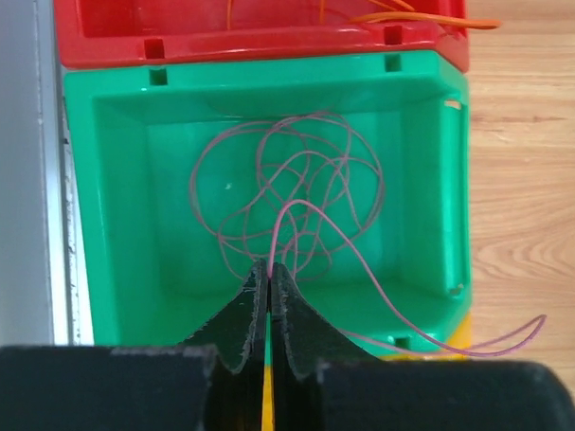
- Is point (548, 204) more distant from the camera than 60 cm?
- no
- Where along the depth axis is point (13, 267), counting from the camera (centimeters)?
- about 23.5 cm
- what's the real distance point (207, 140) to point (559, 256)
Report lengths in centimeters.
- about 22.7 cm
- Depth to point (559, 256), please. Report lengths in centimeters.
- about 25.9 cm
- How far from point (548, 204) is point (13, 267) (centimeters)?
- about 32.5 cm
- Point (68, 232) is how far from the camera (centimeters)?
- about 27.1 cm
